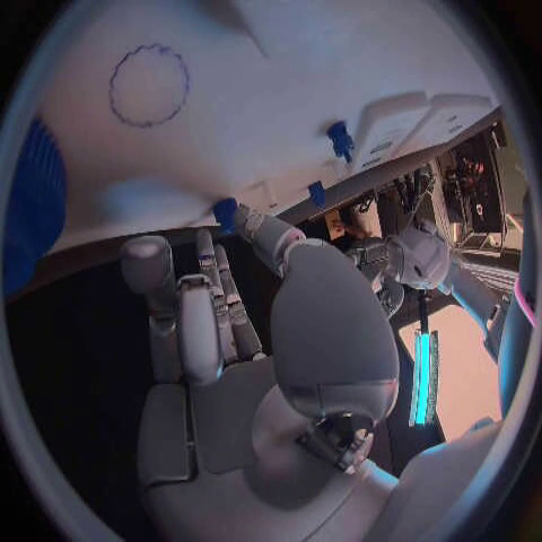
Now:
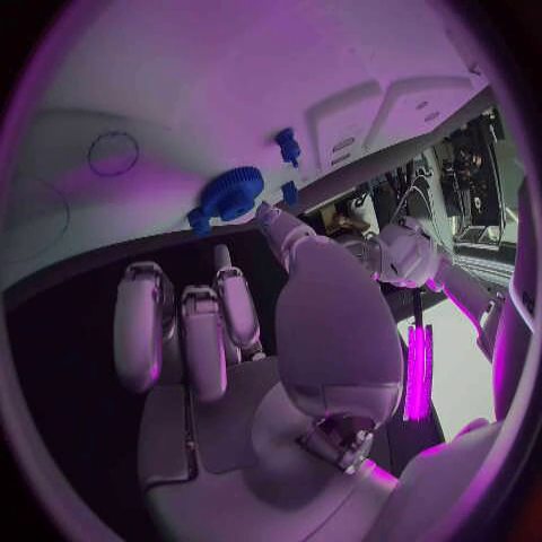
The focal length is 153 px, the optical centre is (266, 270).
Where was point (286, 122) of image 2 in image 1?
[342, 115]
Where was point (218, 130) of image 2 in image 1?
[282, 103]
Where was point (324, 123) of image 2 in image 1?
[378, 123]
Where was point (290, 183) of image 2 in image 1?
[318, 183]
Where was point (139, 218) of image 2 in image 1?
[158, 205]
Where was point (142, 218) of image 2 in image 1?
[162, 206]
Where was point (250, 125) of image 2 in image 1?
[313, 108]
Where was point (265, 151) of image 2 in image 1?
[316, 142]
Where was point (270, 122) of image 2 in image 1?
[331, 110]
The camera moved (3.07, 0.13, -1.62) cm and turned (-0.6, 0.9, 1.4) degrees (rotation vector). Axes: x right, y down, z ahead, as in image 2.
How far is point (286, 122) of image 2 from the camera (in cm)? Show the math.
In image 1: (342, 115)
Lens distortion: too large to triangulate
Estimated depth ≈ 8.2 cm
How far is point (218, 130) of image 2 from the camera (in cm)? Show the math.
In image 1: (282, 103)
Lens distortion: too large to triangulate
Estimated depth ≈ 6.7 cm
